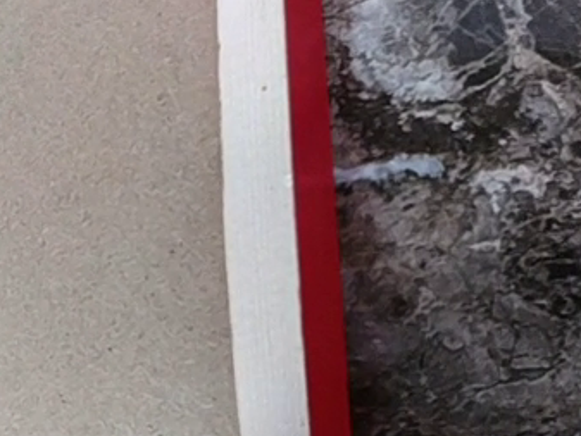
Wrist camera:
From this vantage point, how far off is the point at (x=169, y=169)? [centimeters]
12.9
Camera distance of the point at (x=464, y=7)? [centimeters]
11.7
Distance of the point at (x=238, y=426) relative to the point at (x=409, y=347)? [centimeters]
3.9
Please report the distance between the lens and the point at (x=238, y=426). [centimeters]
11.6
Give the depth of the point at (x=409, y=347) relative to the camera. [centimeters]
11.6
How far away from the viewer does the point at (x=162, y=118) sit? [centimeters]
13.1
